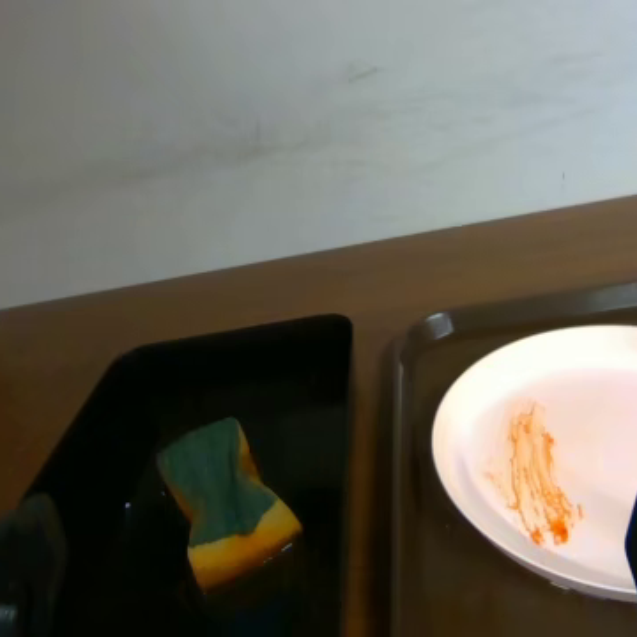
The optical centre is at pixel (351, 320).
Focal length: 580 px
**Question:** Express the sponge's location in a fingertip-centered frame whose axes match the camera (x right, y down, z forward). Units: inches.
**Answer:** (-2.0, 2.6, 7.5)

